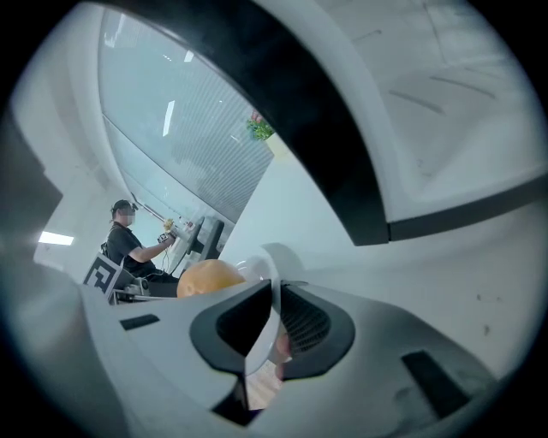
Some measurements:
From the camera, how far is the orange located at (210,279) in centimeters?
Answer:
I'd estimate 10.8 centimetres.
What is the distance between the camera and the surface at (169,128) in centimeters?
Answer:
The camera is 58.1 centimetres from the surface at (169,128).
What depth does the camera see the surface at (218,110) at in centimeters?
Answer:
46.7 centimetres, roughly.
Tell me the distance between the camera and the surface at (234,154). Report lengths in centimeters.
Answer:
About 66.3 centimetres.
The surface at (191,115): how much farther than the surface at (283,228) in centimeters?
Answer:
Roughly 31.7 centimetres.
How far is the orange located at (210,279) located from the surface at (169,128) in centimeters?
Answer:
About 97.2 centimetres, straight-line.
